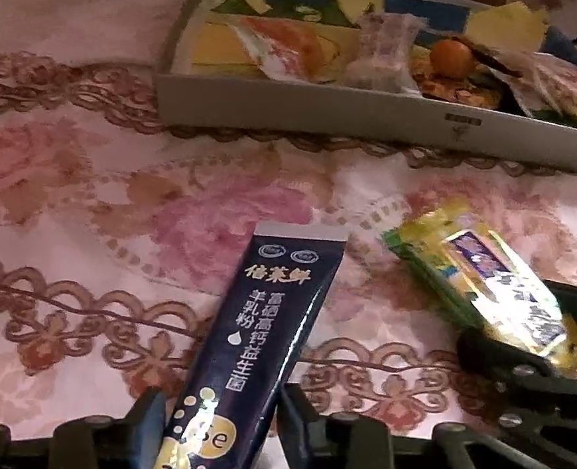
Between the point at (211, 424) and the point at (51, 125), the greater distance from the camera belongs to the point at (51, 125).
As far as I can tell, the point at (526, 412) is 143 millimetres from the camera.
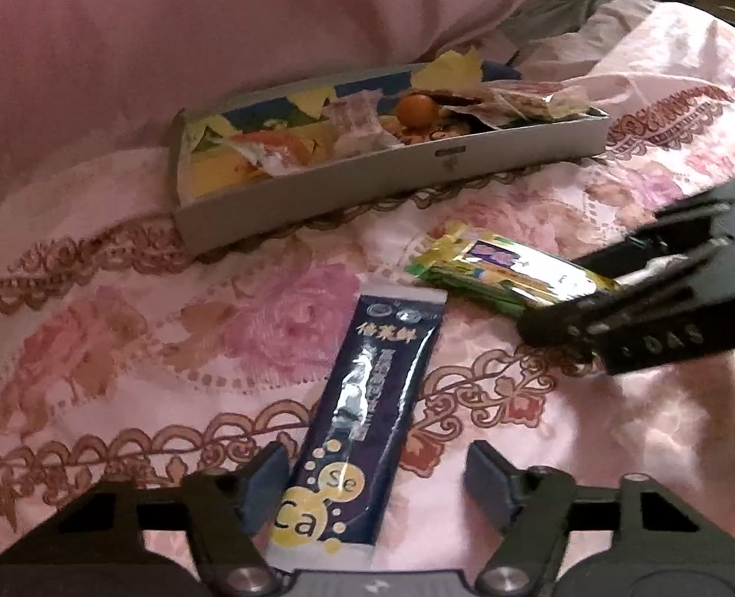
Between the point at (150, 441) and the point at (290, 347), the greater distance from the camera belongs to the point at (290, 347).
As far as I can tell, the point at (641, 449) is 142 millimetres from the camera.
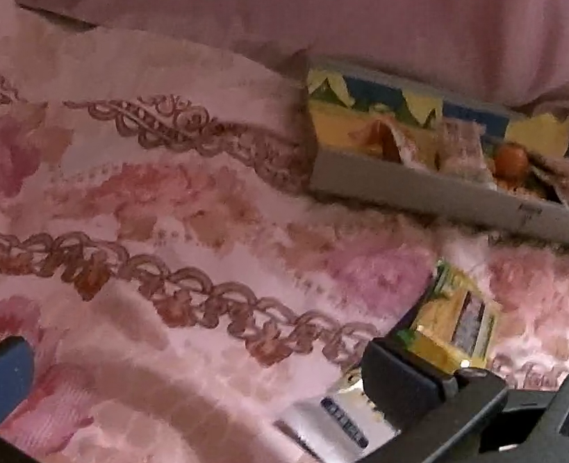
Between the point at (327, 19) and the point at (167, 195), the greater distance from the camera belongs to the point at (327, 19).
As far as I can tell, the point at (258, 154) is 410 millimetres from the camera.
